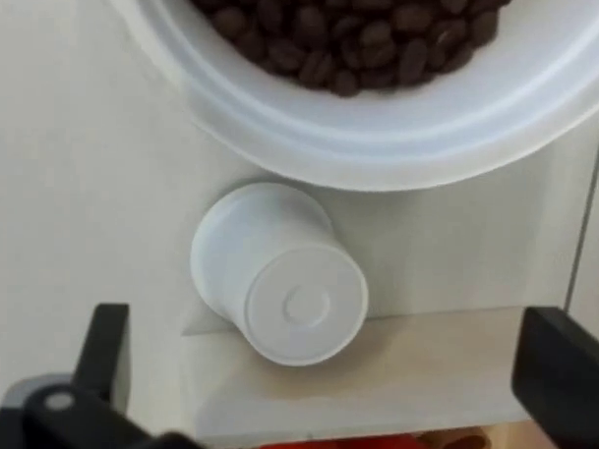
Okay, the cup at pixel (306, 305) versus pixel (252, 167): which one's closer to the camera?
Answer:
the cup at pixel (306, 305)
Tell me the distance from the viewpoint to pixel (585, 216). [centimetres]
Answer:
27.5 centimetres
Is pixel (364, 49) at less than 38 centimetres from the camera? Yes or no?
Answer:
yes
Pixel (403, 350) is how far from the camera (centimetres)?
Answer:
24.4 centimetres
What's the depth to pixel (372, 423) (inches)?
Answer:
8.1 inches
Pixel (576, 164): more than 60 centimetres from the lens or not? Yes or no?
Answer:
no
